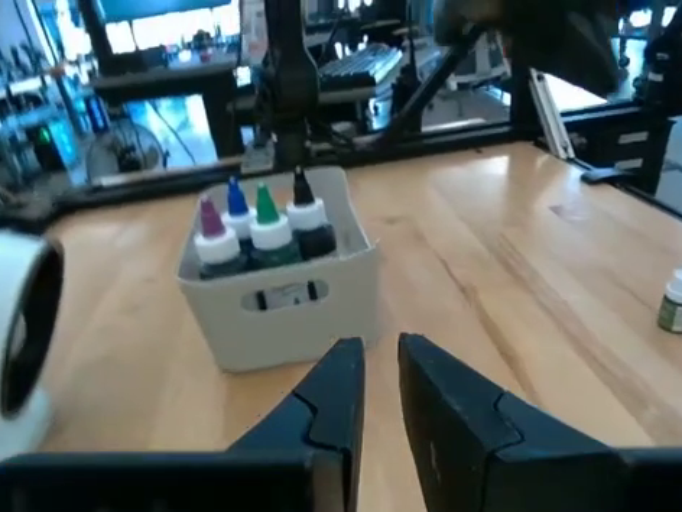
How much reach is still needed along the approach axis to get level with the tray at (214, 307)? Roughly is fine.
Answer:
7 inches.
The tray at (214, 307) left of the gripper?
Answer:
Yes.
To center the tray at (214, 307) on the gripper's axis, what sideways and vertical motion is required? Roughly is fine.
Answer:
Left by 3 inches; down by 3 inches.
